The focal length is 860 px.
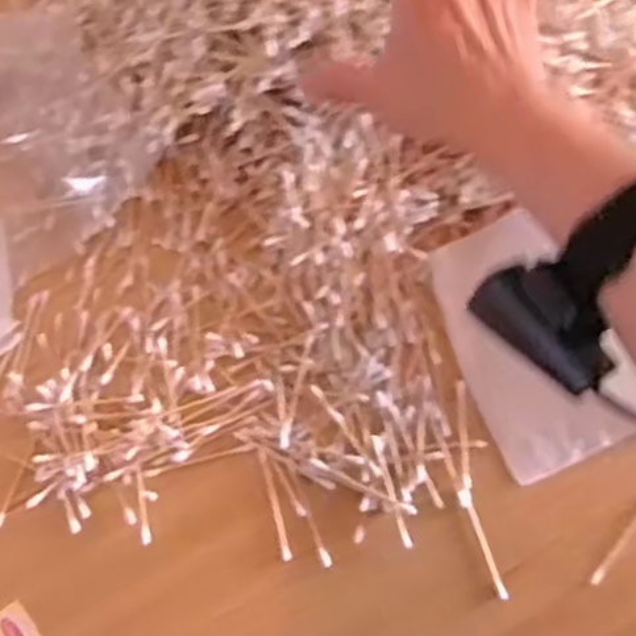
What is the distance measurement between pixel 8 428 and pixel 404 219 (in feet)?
0.989

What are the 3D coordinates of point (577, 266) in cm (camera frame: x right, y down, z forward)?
(11.4, -2.2, 38.9)

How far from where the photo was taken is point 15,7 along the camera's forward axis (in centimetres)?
67.8

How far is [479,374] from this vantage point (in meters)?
0.580

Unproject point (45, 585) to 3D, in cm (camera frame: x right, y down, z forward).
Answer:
(-17.4, 17.1, 52.6)

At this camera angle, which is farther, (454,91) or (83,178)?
(83,178)

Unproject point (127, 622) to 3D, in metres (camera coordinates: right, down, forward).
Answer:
(-0.120, 0.192, 0.519)

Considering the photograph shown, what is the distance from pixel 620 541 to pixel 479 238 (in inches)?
8.78

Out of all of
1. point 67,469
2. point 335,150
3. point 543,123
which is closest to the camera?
point 543,123

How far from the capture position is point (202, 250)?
1.984 feet

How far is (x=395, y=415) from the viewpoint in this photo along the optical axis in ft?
1.855

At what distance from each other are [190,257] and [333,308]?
10.7 centimetres

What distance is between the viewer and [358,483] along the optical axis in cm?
54.6

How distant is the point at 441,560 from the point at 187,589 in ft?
0.531

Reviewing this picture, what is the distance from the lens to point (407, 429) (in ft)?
1.848

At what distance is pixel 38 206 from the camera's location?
61.2 centimetres

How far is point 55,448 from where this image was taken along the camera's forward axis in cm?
54.0

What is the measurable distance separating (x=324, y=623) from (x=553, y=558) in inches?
5.99

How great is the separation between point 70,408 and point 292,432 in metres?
0.148

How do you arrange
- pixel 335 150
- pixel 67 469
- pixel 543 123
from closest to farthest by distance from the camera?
1. pixel 543 123
2. pixel 67 469
3. pixel 335 150

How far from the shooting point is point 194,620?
52.3cm

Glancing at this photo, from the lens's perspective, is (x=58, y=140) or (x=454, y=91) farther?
(x=58, y=140)
